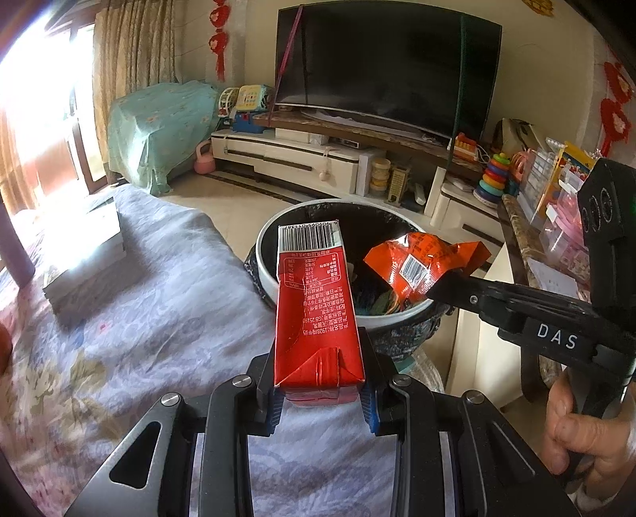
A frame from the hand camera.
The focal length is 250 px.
**Question:** Estimate the distance between the camera and the spot at x=139, y=183. I need it in cm. Just the number.
**Answer:** 134.6

**Question:** Let me know the depth of the TV cabinet seen at x=298, y=158. I need it in cm. Just the number.
**Answer:** 119.6

**Question:** Please compute the straight-line distance between the spot at x=137, y=228 and the wrapper seen at x=421, y=262. I need it in cm. Just the number.
**Answer:** 37.6

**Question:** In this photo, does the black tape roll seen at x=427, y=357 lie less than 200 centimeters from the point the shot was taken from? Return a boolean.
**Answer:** Not visible

**Question:** Give the pixel coordinates of the trash bin.
**Answer:** x=264, y=264

**Question:** Give a pixel on a bluish floral cloth, and its distance along the optical axis in cm.
**Answer:** x=139, y=318, 19.2 centimeters

